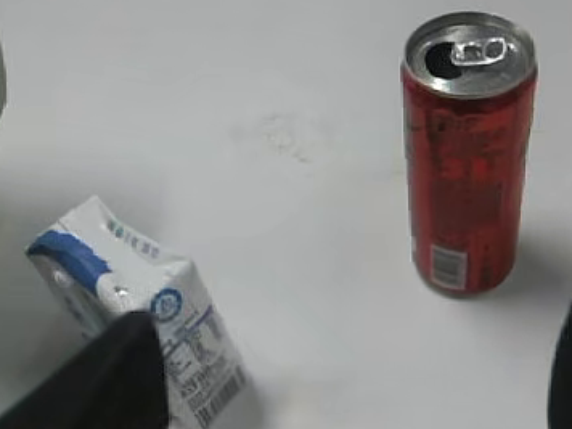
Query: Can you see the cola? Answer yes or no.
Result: Yes
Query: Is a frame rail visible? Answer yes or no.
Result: No
